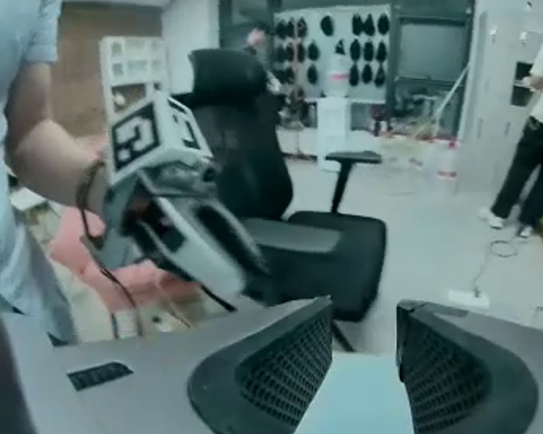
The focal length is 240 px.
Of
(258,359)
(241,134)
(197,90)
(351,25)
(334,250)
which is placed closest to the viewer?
(258,359)

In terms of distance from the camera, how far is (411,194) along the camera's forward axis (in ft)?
6.515

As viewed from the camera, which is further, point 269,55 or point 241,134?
point 269,55

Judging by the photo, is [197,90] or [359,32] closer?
[197,90]

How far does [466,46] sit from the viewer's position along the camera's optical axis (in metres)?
1.613

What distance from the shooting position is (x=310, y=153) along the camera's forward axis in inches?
116.54

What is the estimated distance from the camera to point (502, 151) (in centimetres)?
143.9

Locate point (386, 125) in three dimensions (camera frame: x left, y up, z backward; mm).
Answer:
(-1329, 1118, -2493)

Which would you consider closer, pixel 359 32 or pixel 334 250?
pixel 334 250

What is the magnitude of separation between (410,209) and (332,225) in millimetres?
1200

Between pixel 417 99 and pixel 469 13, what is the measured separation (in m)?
1.243

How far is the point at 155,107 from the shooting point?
0.199 metres

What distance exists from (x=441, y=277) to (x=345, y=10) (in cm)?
315.7

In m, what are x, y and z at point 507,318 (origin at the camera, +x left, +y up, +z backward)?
(-1.086, -0.569, -0.757)

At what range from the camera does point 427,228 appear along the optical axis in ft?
4.960

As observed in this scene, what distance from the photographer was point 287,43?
2829 millimetres

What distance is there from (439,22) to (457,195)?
2071 millimetres

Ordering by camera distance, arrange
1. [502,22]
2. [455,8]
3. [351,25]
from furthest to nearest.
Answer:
[351,25] > [455,8] > [502,22]

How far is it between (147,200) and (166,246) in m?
0.040

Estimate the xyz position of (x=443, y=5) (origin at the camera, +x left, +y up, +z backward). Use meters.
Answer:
(-1.715, 2.434, -1.573)

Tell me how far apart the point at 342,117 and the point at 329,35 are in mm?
1271

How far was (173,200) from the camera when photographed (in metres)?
0.214

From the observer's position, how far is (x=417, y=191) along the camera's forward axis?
2013 millimetres
